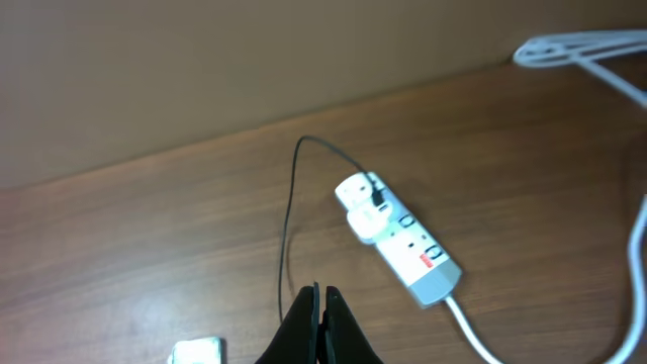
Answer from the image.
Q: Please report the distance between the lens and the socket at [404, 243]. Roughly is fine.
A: 429 millimetres
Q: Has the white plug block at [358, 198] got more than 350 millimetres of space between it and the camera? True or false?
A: true
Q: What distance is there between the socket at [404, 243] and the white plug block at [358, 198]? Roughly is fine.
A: 91 millimetres
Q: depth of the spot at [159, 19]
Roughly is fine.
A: 432 millimetres
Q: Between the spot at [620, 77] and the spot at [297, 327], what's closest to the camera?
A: the spot at [297, 327]
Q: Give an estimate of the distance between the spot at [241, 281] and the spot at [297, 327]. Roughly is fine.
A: 440 millimetres
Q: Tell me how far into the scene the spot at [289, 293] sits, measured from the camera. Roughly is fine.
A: 454 millimetres
